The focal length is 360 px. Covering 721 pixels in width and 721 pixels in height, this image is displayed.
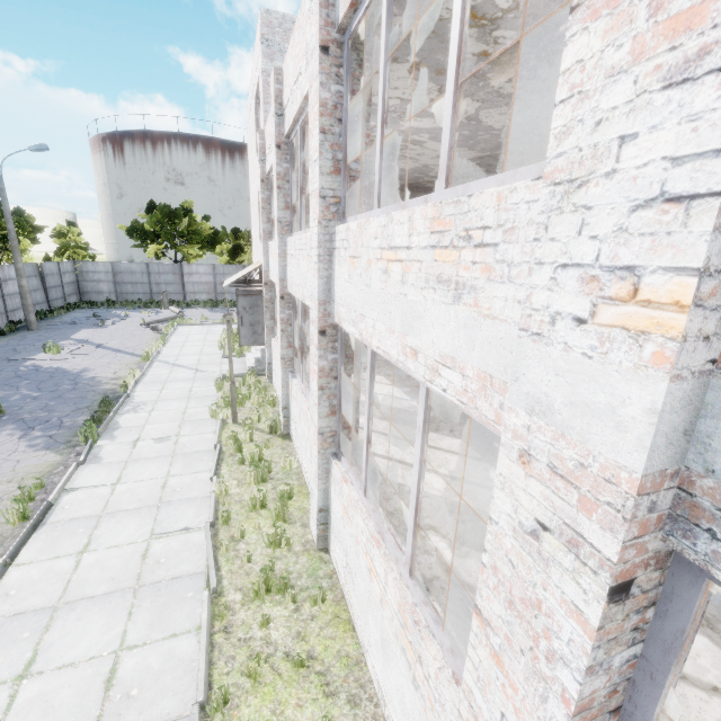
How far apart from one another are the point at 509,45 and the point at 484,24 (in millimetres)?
662

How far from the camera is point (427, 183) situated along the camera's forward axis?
46.8ft

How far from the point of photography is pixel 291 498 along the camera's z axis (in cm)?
764

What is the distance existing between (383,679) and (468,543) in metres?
1.91

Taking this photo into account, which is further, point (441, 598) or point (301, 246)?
point (301, 246)

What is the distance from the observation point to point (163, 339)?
19453 mm

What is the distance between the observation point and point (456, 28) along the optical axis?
7.71 ft

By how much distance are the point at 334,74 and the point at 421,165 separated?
7918 mm

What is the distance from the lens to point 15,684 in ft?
14.0

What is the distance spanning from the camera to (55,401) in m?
12.0

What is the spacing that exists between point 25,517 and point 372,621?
6894 millimetres

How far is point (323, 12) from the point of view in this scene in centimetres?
427

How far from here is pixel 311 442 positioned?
20.7 ft

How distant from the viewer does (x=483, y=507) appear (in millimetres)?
5824

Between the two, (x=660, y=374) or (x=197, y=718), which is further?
(x=197, y=718)

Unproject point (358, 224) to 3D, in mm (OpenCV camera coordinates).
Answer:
(-19, -1497, 3975)

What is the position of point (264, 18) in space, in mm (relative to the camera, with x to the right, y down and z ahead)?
(-3083, -10944, 11539)

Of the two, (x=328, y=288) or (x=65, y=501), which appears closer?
(x=328, y=288)

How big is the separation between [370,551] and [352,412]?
7.07ft

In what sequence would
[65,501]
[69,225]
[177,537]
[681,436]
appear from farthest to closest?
[69,225], [65,501], [177,537], [681,436]

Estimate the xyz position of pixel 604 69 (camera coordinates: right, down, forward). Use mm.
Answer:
(781, -932, 1154)

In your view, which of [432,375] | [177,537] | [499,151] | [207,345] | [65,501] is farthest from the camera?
[207,345]

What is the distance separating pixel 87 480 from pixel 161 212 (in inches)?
1301
